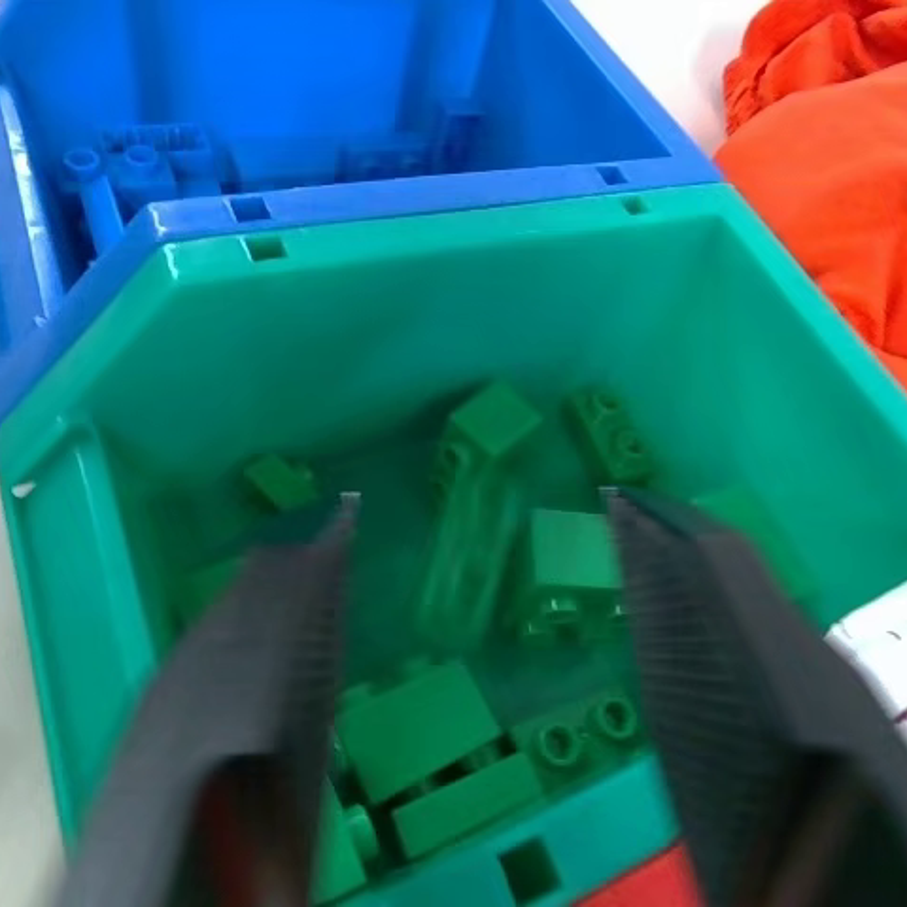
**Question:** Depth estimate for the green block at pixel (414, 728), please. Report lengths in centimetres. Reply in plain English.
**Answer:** Its depth is about 15.3 cm.

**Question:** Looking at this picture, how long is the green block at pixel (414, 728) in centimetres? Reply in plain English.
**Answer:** It comes to about 3.1 cm.

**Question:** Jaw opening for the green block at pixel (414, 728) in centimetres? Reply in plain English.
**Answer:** Maybe 1.8 cm.

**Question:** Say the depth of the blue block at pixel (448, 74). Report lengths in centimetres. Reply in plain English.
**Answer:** About 24.9 cm from the camera.

